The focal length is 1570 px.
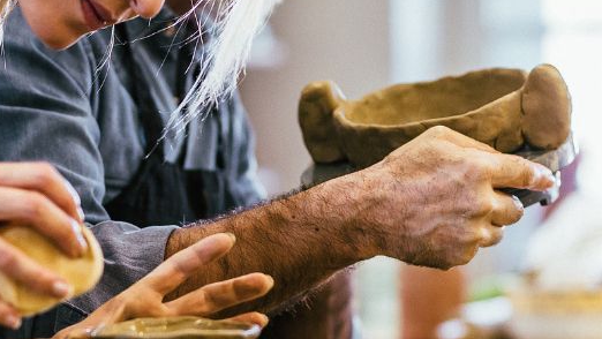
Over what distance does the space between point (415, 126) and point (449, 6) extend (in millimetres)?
3187

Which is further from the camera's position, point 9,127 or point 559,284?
point 559,284

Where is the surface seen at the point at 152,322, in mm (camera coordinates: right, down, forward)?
(-125, 128, 1331)

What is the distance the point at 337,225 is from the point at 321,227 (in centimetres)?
2

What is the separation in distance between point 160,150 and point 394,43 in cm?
231

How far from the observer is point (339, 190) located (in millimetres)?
1674

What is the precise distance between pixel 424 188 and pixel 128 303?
1.13ft

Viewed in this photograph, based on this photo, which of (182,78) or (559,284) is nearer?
(182,78)

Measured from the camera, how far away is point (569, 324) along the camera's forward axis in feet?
11.4

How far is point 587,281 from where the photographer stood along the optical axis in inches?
142

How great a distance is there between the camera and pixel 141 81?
83.6 inches

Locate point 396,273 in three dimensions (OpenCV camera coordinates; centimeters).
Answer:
(23, 25, 380)

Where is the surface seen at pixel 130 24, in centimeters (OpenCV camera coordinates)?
(-23, -19, 210)

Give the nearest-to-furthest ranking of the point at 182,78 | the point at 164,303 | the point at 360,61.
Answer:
the point at 164,303 < the point at 182,78 < the point at 360,61

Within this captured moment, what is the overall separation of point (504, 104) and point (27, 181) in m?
0.65

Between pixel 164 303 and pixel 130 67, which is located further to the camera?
pixel 130 67

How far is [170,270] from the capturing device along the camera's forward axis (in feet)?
4.77

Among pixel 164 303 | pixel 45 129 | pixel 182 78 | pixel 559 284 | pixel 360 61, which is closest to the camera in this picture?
pixel 164 303

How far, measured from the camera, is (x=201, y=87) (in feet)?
6.95

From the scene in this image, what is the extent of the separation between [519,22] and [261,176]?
1.02 m

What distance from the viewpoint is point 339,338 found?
2282 mm

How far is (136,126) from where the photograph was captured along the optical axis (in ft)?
6.93

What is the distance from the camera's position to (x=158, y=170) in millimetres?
2134
